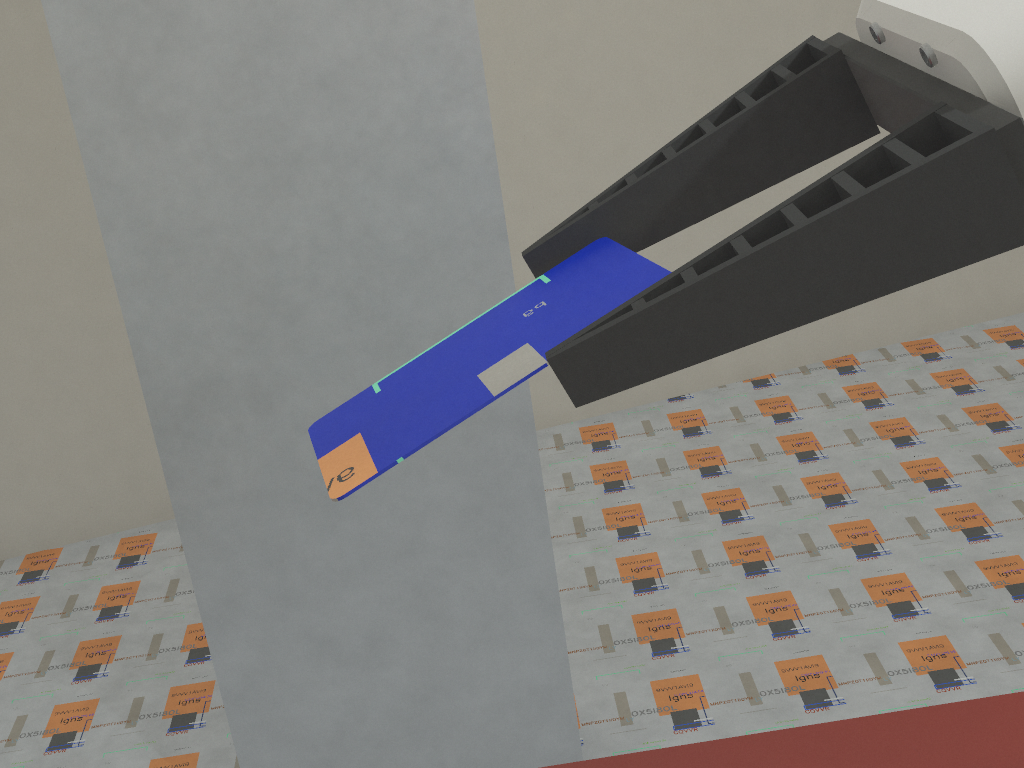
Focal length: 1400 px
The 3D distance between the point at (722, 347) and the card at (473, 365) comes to 6.6 cm.
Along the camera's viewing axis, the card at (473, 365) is 31.3 cm out.
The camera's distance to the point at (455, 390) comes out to 30.5 cm.
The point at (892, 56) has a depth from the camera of 31.3 cm.
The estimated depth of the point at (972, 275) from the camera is 316.7 cm.
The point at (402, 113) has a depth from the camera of 153.4 cm.
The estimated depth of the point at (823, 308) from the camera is 26.2 cm.
